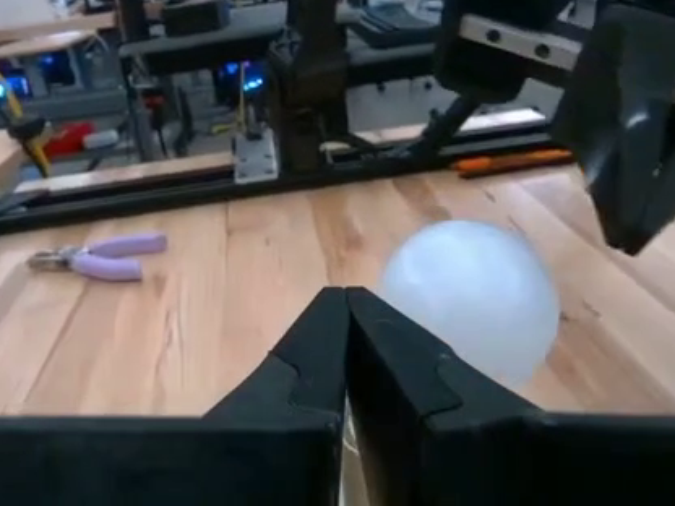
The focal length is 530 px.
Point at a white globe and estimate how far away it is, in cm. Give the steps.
Pixel: (466, 281)
Endpoints: (412, 237), (551, 343)
Size in the image = √((551 − 412)² + (343 − 237)²) = 175 px
Actual size ≈ 5.4 cm
Depth = focal length × actual size / size in the image = 530 × 5.4 / 175 = 16.4 cm
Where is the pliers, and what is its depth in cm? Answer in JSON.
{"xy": [101, 261], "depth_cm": 48.0}
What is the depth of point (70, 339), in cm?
40.7
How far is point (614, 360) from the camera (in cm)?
32.0
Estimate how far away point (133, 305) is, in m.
0.438
